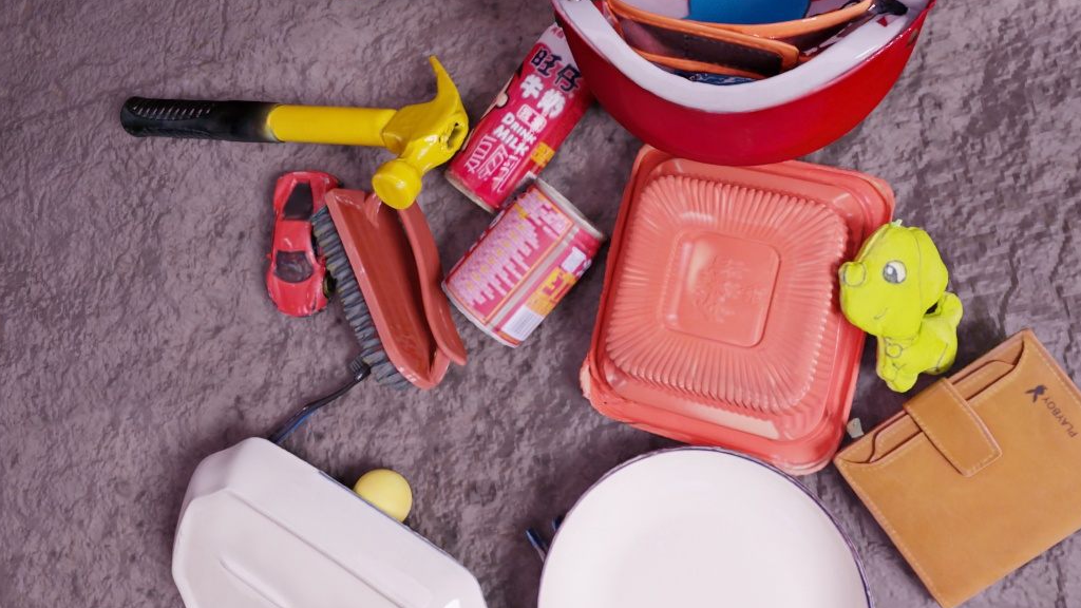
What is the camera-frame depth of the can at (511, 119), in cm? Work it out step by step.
Opposite edges: (564, 33), (452, 185)
True size parallel to the image plane ≈ 12.5 cm
Size in pixels = √((564 - 452)² + (185 - 33)²) = 189 px
Focal length ≈ 970 px
Distance = focal length · true size / size in pixels = 970 · 12.5 / 189 = 64.2 cm
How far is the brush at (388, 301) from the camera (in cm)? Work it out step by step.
Opposite edges: (350, 188), (429, 388)
True size parallel to the image plane ≈ 14.5 cm
Size in pixels = √((429 - 350)² + (388 - 188)²) = 215 px
Distance = focal length · true size / size in pixels = 970 · 14.5 / 215 = 65.4 cm
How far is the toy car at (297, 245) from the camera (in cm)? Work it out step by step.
Opposite edges: (308, 170), (295, 317)
True size parallel to the image plane ≈ 10.6 cm
Size in pixels = √((308 - 295)² + (317 - 170)²) = 148 px
Distance = focal length · true size / size in pixels = 970 · 10.6 / 148 = 69.5 cm
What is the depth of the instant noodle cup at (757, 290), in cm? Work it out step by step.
Opposite edges: (791, 160), (722, 447)
True size parallel to the image plane ≈ 17.5 cm
Size in pixels = √((791 - 722)² + (447 - 160)²) = 295 px
Distance = focal length · true size / size in pixels = 970 · 17.5 / 295 = 57.5 cm
